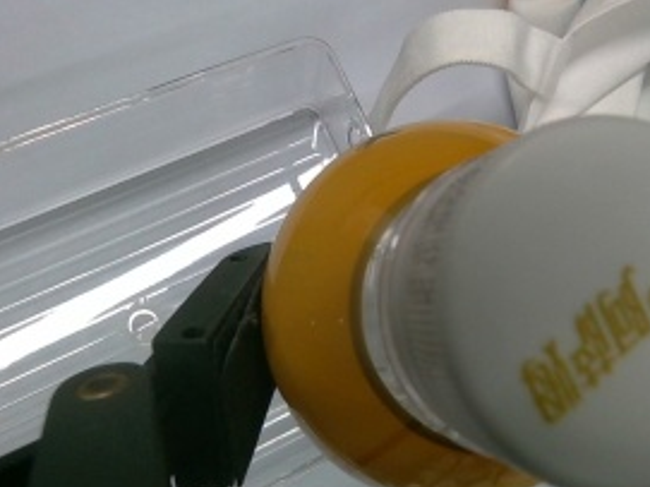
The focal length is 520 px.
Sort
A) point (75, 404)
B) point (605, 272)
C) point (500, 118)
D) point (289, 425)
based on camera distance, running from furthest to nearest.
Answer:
point (500, 118)
point (289, 425)
point (75, 404)
point (605, 272)

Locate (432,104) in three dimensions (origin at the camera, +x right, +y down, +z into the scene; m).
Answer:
(0.063, -0.080, 0.296)

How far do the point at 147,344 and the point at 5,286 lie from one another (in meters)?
0.073

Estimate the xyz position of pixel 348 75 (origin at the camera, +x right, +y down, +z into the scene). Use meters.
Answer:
(0.014, -0.094, 0.291)

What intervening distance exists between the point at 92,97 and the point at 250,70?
0.269 feet

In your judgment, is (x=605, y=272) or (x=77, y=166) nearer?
(x=605, y=272)

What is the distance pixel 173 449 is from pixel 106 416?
0.014m

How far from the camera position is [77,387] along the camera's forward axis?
0.072 meters

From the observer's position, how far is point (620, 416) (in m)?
0.041

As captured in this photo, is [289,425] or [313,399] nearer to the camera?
[313,399]

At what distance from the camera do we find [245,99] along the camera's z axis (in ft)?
0.949

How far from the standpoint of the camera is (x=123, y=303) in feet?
0.912

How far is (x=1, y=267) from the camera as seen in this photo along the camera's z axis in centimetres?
27.7

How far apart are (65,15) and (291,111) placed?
0.410ft

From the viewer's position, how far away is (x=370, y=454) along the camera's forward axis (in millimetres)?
76

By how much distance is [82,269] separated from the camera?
0.913 feet

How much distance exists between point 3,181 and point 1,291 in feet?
0.179

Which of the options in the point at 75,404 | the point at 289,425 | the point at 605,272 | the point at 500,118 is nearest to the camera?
the point at 605,272

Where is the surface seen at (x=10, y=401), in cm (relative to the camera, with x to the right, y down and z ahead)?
(-15.1, 7.7, 27.2)

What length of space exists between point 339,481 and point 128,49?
0.837 feet

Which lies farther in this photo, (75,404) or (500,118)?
(500,118)

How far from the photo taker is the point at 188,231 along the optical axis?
0.926 feet

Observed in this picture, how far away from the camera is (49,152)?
0.281m
